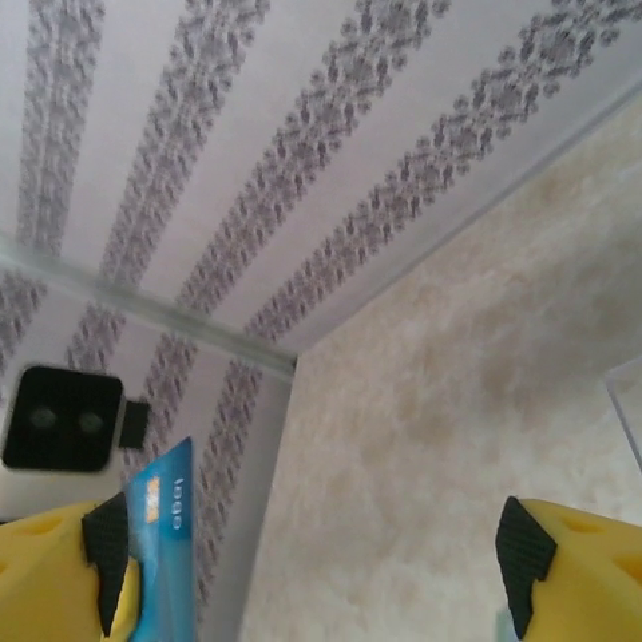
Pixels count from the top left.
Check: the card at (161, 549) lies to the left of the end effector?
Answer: Yes
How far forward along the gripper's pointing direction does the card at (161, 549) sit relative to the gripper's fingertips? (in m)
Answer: 0.021 m
